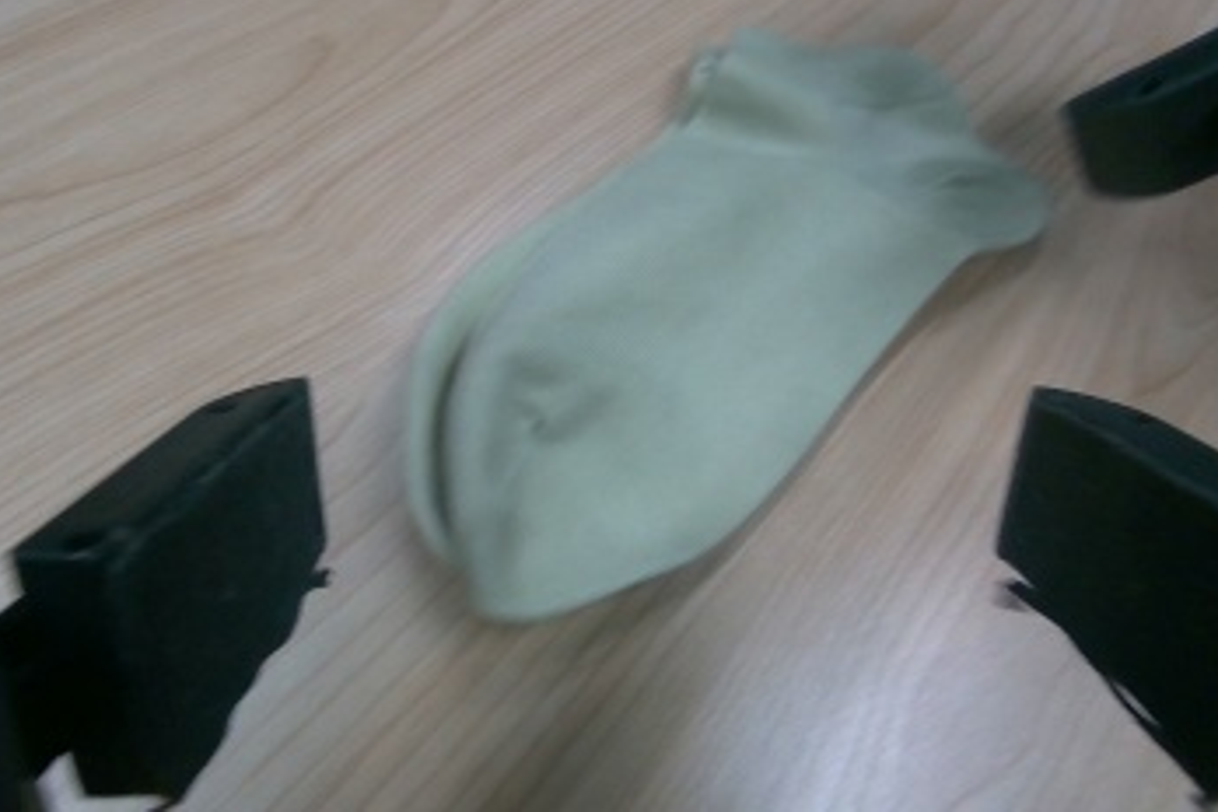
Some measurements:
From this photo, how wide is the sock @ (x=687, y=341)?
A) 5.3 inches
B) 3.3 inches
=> B) 3.3 inches
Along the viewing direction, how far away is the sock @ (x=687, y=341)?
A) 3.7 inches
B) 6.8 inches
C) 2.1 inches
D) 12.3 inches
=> B) 6.8 inches
